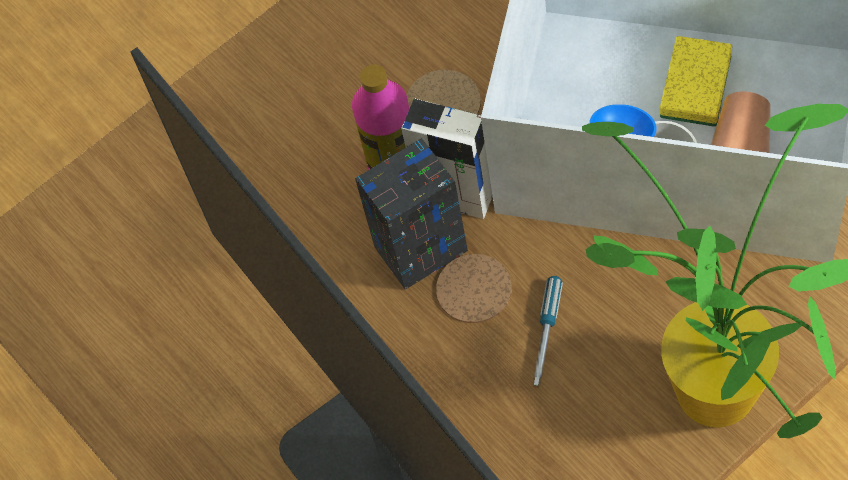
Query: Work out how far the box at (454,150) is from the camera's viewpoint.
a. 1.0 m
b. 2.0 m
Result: b
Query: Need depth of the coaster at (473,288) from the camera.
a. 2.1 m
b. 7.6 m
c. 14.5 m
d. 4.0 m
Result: a
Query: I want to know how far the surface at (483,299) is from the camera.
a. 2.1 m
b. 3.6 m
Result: a
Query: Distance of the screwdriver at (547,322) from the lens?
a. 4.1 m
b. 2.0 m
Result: b
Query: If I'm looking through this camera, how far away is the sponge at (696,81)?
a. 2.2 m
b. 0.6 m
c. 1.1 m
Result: a
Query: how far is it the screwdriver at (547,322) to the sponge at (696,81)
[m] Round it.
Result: 0.4 m
